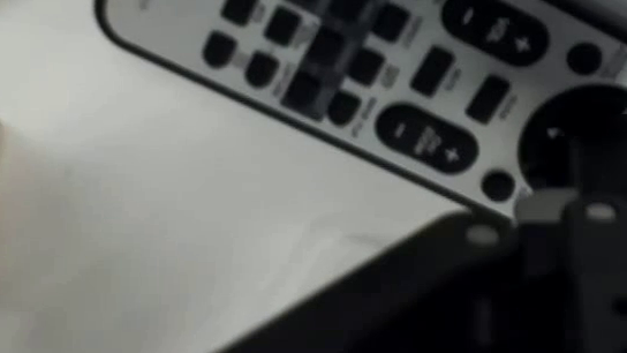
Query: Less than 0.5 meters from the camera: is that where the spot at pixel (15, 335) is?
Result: yep
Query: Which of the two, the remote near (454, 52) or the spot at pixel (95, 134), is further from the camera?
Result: the spot at pixel (95, 134)
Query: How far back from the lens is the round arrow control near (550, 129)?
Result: 16.7 centimeters
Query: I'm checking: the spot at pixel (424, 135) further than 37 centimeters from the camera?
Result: nope
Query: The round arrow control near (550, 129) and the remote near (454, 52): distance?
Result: 2.5 centimeters
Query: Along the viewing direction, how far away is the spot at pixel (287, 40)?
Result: 16.8 centimeters
